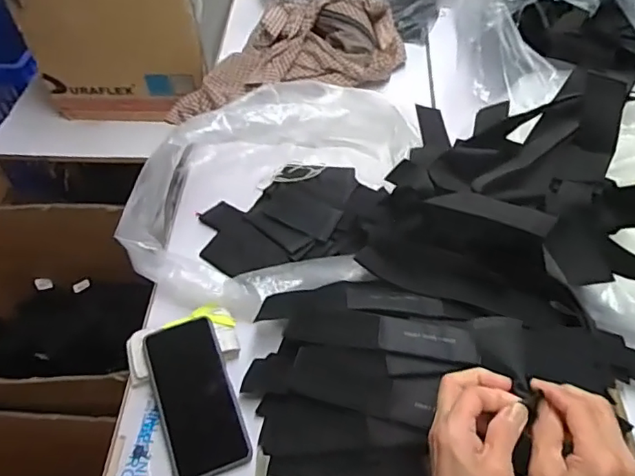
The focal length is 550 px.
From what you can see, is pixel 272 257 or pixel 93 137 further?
pixel 93 137

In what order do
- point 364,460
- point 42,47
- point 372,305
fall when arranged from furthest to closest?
point 42,47 → point 372,305 → point 364,460

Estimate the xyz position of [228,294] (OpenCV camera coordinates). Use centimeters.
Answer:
(-10.4, 6.6, 63.5)

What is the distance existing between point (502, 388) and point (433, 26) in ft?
2.668

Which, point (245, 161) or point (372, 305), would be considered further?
point (245, 161)

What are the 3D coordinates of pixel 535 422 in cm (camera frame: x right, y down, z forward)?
(16.2, 13.7, 40.4)

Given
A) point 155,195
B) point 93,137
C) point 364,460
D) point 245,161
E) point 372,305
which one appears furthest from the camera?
point 93,137

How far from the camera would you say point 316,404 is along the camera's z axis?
0.550 meters

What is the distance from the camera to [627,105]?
65.1cm

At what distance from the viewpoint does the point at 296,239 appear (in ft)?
2.342

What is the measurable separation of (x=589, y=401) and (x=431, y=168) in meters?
0.329

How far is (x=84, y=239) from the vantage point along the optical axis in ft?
4.350

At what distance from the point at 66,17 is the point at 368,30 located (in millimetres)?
501

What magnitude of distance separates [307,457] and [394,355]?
132mm

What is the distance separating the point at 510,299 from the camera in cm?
59.8

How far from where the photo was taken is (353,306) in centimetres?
57.2

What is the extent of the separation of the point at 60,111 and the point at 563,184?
2.861 ft

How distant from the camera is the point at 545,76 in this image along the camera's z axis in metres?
0.717

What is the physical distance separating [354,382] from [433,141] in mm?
338

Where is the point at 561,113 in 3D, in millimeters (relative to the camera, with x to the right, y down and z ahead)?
(295, -151, 664)

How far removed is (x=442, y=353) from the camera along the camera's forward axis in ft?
1.753

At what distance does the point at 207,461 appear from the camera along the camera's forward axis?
539mm

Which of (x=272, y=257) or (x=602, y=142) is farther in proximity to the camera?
(x=272, y=257)
